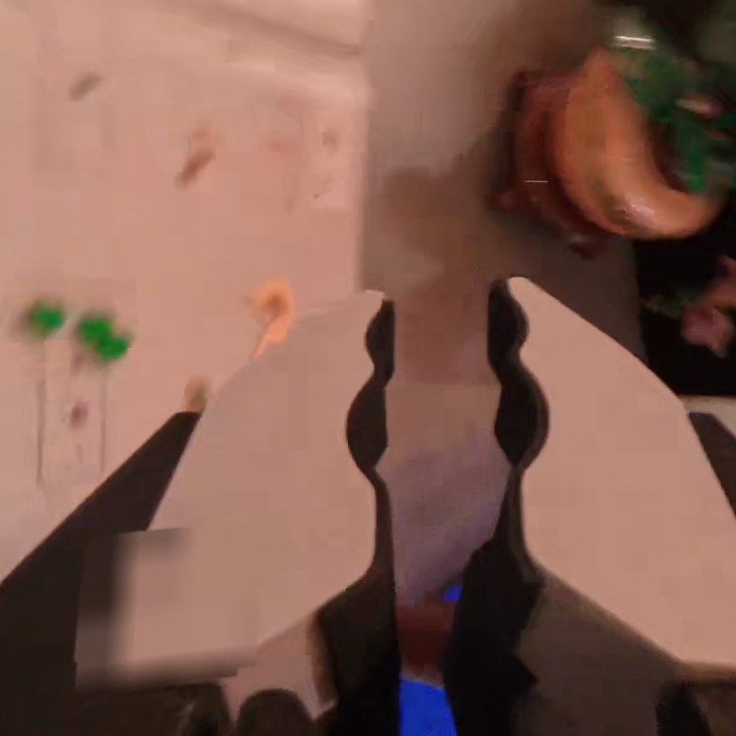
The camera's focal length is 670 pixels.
Okay, the spot at pixel (476, 306) versus the spot at pixel (697, 561): which one's closer to the camera?
A: the spot at pixel (476, 306) B: the spot at pixel (697, 561)
B
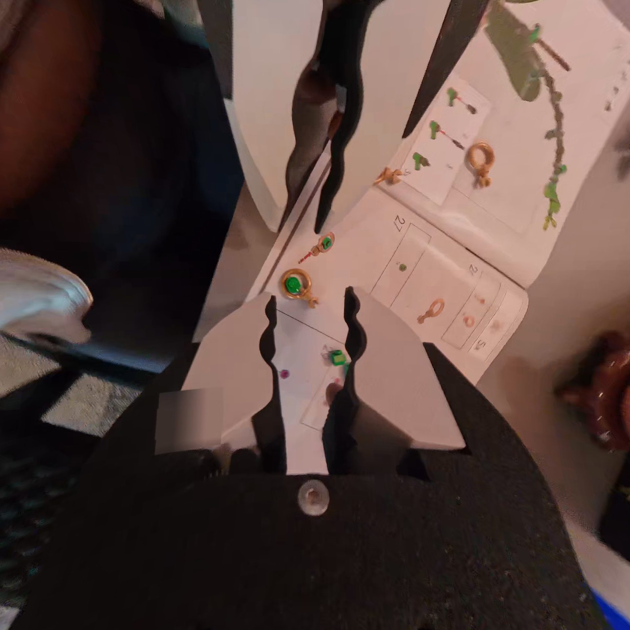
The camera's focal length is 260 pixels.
Okay, the pale table @ (579, 272) versus the spot at pixel (398, 214): which one's closer to the camera?
A: the pale table @ (579, 272) B: the spot at pixel (398, 214)
B
